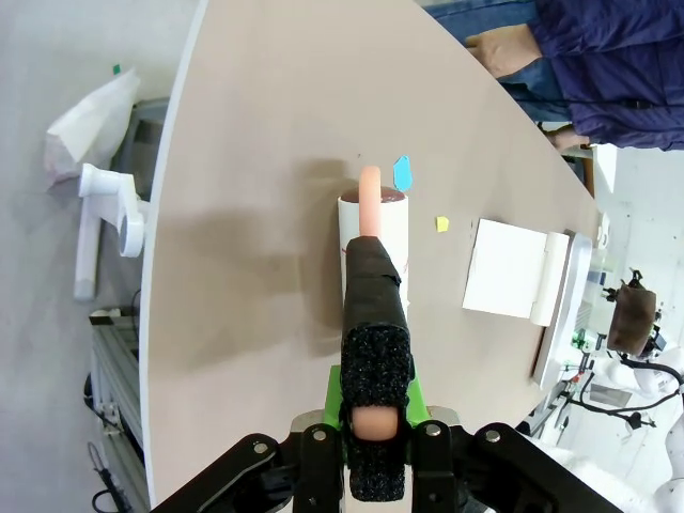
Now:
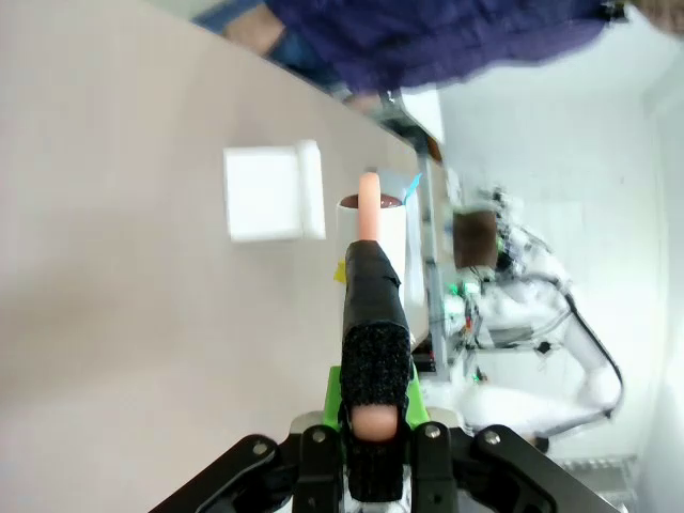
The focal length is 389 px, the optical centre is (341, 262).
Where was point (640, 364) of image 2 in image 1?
out of view
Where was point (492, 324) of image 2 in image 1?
[597, 381]
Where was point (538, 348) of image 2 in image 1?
[628, 418]
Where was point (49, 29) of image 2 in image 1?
[345, 34]
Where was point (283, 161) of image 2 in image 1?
[535, 242]
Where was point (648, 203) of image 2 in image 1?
out of view
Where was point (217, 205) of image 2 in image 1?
[463, 273]
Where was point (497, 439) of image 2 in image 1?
on the gripper
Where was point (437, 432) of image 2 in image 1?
on the gripper
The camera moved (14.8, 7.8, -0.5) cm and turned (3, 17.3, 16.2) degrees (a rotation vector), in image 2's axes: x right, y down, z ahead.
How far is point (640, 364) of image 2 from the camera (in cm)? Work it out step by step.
In image 1: out of view, so can't triangulate
Depth by eye ≈ 287.3 cm
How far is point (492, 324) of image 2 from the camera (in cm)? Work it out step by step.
In image 1: (597, 381)
Lens distortion: too large to triangulate
Depth by eye ≈ 261.4 cm
